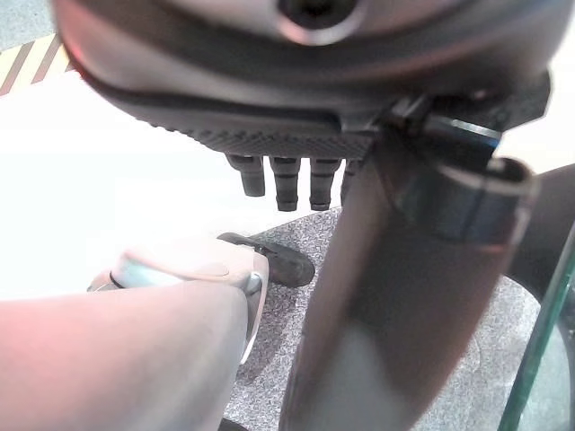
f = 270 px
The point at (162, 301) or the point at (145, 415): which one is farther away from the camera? the point at (162, 301)
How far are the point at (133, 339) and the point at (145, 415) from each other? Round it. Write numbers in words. three centimetres
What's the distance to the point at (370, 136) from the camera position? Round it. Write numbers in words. six centimetres
